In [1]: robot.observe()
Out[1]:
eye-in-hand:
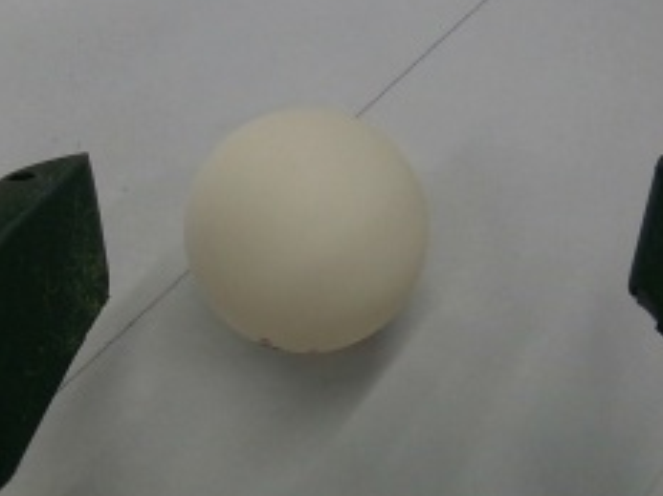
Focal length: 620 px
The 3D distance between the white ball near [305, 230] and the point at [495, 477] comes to 60 millimetres.
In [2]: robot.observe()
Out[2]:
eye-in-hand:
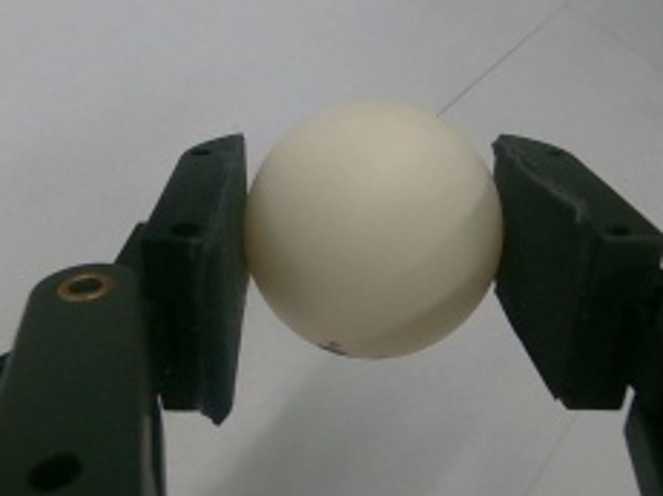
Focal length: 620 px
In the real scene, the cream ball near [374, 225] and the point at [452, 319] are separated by 22 millimetres, point to point.
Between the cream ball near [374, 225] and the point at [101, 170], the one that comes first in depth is the cream ball near [374, 225].
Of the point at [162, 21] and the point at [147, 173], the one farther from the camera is the point at [162, 21].
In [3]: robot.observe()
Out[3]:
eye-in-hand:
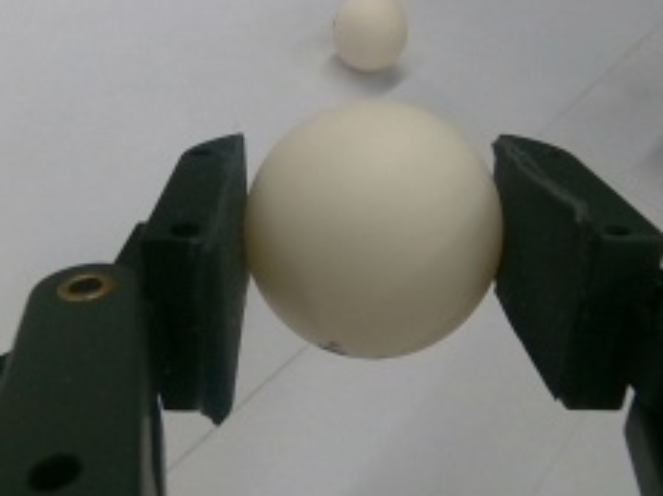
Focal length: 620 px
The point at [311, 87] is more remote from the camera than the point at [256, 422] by 115 millimetres.
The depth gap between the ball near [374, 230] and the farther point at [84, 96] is 199 millimetres.
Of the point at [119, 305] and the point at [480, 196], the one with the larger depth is the point at [480, 196].
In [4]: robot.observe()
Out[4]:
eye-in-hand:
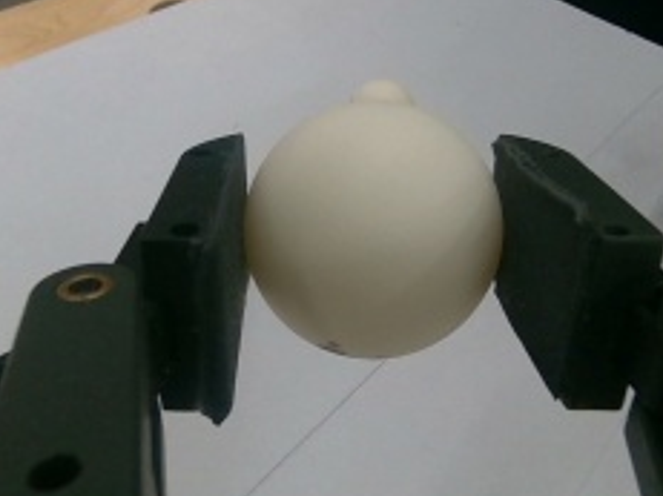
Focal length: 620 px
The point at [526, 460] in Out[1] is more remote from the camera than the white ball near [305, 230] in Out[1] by 28 millimetres.
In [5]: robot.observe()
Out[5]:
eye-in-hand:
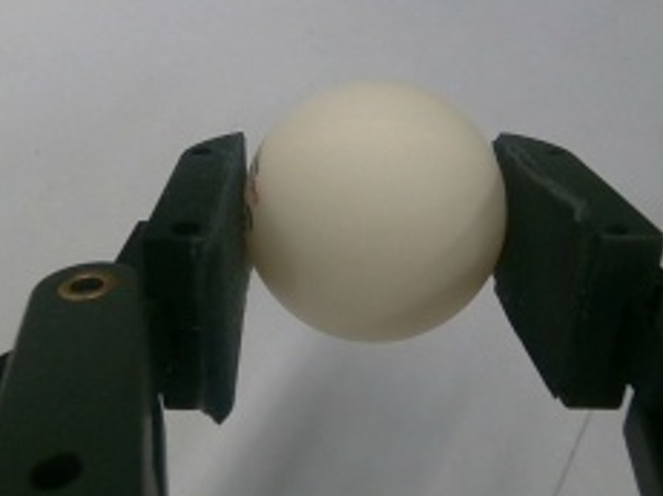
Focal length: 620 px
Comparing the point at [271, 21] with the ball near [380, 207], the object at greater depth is the point at [271, 21].
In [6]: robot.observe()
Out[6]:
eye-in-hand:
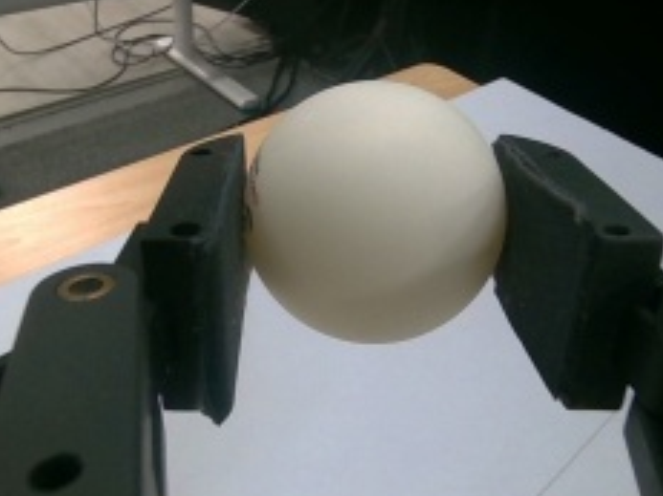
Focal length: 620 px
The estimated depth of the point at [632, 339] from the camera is 83 millimetres.
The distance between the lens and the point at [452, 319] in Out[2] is 104 millimetres.
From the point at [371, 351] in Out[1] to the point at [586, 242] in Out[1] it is 53 millimetres.
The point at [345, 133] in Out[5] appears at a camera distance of 102 millimetres.
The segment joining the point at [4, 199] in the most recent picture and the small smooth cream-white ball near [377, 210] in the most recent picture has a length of 1587 millimetres.
